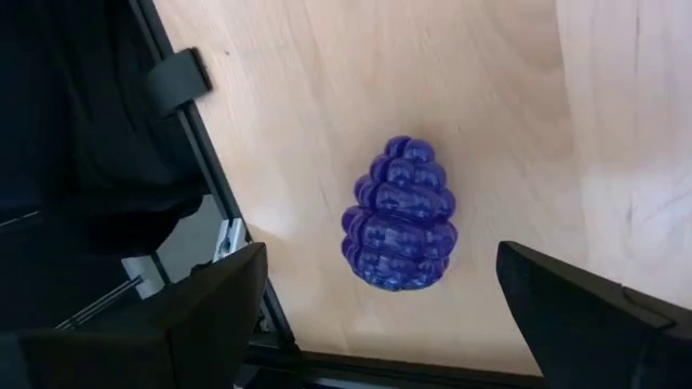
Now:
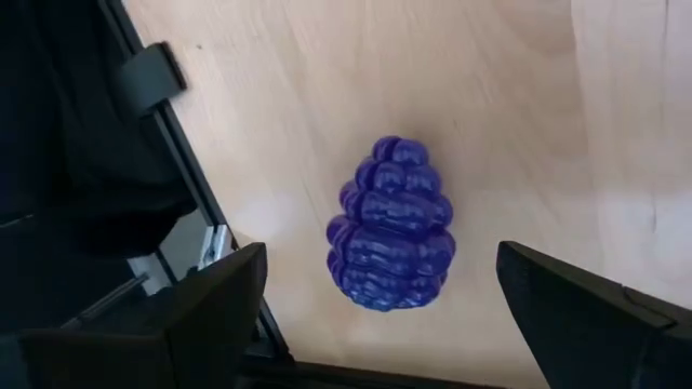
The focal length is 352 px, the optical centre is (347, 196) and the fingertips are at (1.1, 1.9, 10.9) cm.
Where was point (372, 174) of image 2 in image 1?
[385, 169]
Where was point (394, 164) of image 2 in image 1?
[404, 161]
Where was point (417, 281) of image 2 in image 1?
[424, 264]
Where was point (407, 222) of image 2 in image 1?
[416, 211]
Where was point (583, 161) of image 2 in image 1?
[570, 159]
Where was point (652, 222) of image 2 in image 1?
[628, 214]
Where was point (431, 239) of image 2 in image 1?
[437, 227]
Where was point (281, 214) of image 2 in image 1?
[295, 208]
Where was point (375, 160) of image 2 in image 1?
[388, 157]
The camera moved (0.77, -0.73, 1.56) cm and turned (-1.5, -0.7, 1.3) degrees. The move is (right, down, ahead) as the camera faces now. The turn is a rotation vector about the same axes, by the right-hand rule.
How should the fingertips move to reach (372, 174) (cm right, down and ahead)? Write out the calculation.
In image 1: (385, 169)
Lens distortion: small
Corrected for the turn = (385, 169) rotated by (1.5, 0.7, -1.3) degrees = (389, 159)
Shift in x = 389 - 372 = 17 px
Pixels from centre = 389 - 347 = 42 px
Depth = (focal length * move right - pixels from centre * move ahead) / shift = (352 * 0.77 - 42 * 1.56) / 17 = (271.04 - 65.52) / 17 = 205.52 / 17 = 12.1 cm
Right of the camera = (x - centre x) * depth / focal length = (372 - 347) * 12.1 / 352 = 0.9 cm
Down from the camera = (y - centre y) * depth / focal length = (174 - 196) * 12.1 / 352 = -0.8 cm
Offset = (right, down, depth) - fingertips = (0.9, -0.8, 12.1) - (1.1, 1.9, 10.9) = (-0.2, -2.7, 1.2) cm
Between the fingers? no
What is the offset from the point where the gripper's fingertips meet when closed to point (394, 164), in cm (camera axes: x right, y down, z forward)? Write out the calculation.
In image 1: (404, 161)
Lens distortion: small
Corrected for the turn = (404, 161) rotated by (1.5, 0.7, -1.3) degrees = (408, 150)
Shift in x = 408 - 394 = 14 px
Pixels from centre = 408 - 347 = 61 px
Depth = (focal length * move right - pixels from centre * move ahead) / shift = (352 * 0.77 - 61 * 1.56) / 14 = (271.04 - 95.16) / 14 = 175.88 / 14 = 12.6 cm
Right of the camera = (x - centre x) * depth / focal length = (394 - 347) * 12.6 / 352 = 1.7 cm
Down from the camera = (y - centre y) * depth / focal length = (164 - 196) * 12.6 / 352 = -1.1 cm
Offset = (right, down, depth) - fingertips = (1.7, -1.1, 12.6) - (1.1, 1.9, 10.9) = (0.6, -3.0, 1.7) cm
Between the fingers? no
